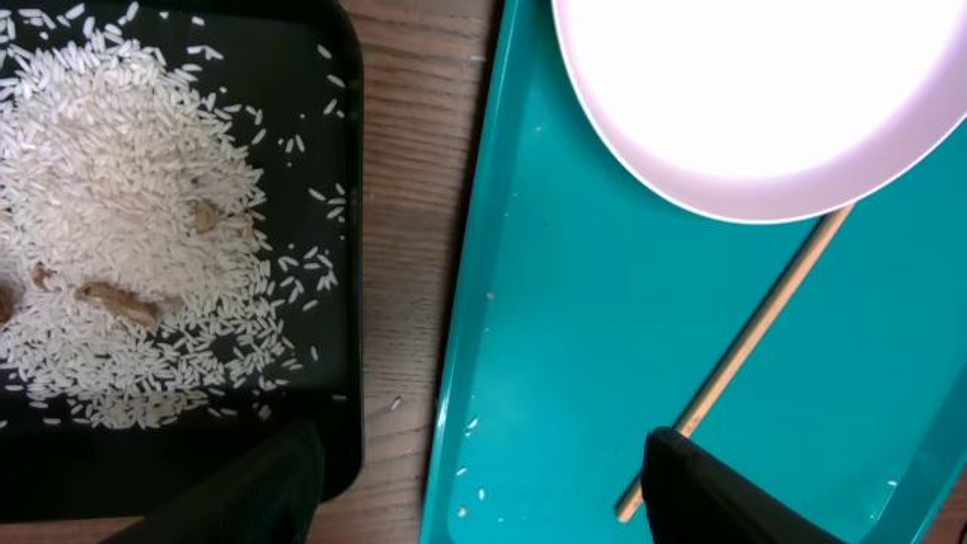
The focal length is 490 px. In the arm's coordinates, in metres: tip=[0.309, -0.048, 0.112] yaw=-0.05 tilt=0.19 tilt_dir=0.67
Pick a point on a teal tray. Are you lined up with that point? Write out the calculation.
Teal tray: at (612, 286)
Going straight down, the gripper lands at: (442, 261)
Offset right in the image ≈ 0.076 m
Offset up in the image ≈ -0.013 m
Image right, in the arm's axes = (cos(yaw), sin(yaw)) = (cos(-0.05), sin(-0.05)) = (0.999, -0.050)
Image up, in the arm's axes = (-sin(yaw), cos(yaw)) = (0.050, 0.999)
Move = offset right × image right + offset up × image up = 0.076 × (0.999, -0.050) + (-0.013) × (0.050, 0.999) = (0.075, -0.017) m
Target = tip + move = (0.309, -0.048) + (0.075, -0.017) = (0.384, -0.065) m
Distance to move = √(0.075² + (-0.017)²) = 0.077 m
Lined up (within 0.02 m)? 0.077 ≥ 0.02, so no
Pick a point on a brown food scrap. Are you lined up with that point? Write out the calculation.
Brown food scrap: at (112, 299)
Going straight down, the gripper lands at: (442, 261)
Offset right in the image ≈ -0.128 m
Offset up in the image ≈ -0.008 m
Image right, in the arm's axes = (cos(yaw), sin(yaw)) = (cos(-0.05), sin(-0.05)) = (0.999, -0.050)
Image up, in the arm's axes = (-sin(yaw), cos(yaw)) = (0.050, 0.999)
Move = offset right × image right + offset up × image up = -0.128 × (0.999, -0.050) + (-0.008) × (0.050, 0.999) = (-0.128, -0.002) m
Target = tip + move = (0.309, -0.048) + (-0.128, -0.002) = (0.181, -0.050) m
Distance to move = √((-0.128)² + (-0.002)²) = 0.128 m
Lined up (within 0.02 m)? 0.128 ≥ 0.02, so no
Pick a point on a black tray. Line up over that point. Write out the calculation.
Black tray: at (85, 473)
Going straight down, the gripper lands at: (442, 261)
Offset right in the image ≈ -0.147 m
Offset up in the image ≈ -0.078 m
Image right, in the arm's axes = (cos(yaw), sin(yaw)) = (cos(-0.05), sin(-0.05)) = (0.999, -0.050)
Image up, in the arm's axes = (-sin(yaw), cos(yaw)) = (0.050, 0.999)
Move = offset right × image right + offset up × image up = -0.147 × (0.999, -0.050) + (-0.078) × (0.050, 0.999) = (-0.151, -0.071) m
Target = tip + move = (0.309, -0.048) + (-0.151, -0.071) = (0.158, -0.119) m
Distance to move = √((-0.151)² + (-0.071)²) = 0.167 m
Already lined up (within 0.02 m)? 0.167 ≥ 0.02, so no
